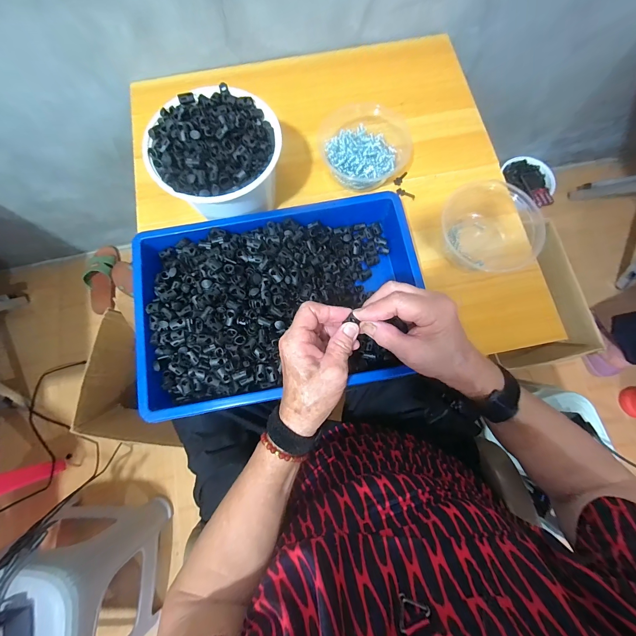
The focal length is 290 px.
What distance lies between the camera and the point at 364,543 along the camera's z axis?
263 millimetres

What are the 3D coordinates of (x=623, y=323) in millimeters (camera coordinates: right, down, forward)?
(798, 14, 761)

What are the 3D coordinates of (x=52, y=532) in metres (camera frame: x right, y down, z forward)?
(-0.726, 0.587, 0.797)

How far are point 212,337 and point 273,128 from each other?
27.4 centimetres

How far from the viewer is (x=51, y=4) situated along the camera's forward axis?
0.421 metres

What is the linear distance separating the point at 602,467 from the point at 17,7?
0.947 m

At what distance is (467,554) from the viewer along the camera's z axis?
0.788ft

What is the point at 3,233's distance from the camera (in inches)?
34.07

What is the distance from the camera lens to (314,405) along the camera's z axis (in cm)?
27.8

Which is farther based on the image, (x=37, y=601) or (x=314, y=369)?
(x=37, y=601)

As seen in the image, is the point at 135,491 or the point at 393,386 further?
the point at 135,491

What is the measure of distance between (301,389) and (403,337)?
11.3cm

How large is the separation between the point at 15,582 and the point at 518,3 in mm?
1413

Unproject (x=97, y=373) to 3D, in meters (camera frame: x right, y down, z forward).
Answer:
(-0.502, 0.127, 0.664)

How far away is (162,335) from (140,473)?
0.732 metres

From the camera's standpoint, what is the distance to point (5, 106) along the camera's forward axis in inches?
21.42

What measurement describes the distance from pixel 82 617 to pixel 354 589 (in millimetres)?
665

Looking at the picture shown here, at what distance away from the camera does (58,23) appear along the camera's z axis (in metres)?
0.442

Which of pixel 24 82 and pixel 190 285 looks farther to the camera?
pixel 24 82

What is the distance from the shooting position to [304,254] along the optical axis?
39.5 cm

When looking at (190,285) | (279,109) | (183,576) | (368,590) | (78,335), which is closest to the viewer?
(368,590)

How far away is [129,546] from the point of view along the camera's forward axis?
69.5 centimetres

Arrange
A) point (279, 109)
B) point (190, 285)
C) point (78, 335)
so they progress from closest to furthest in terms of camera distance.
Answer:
point (190, 285)
point (279, 109)
point (78, 335)
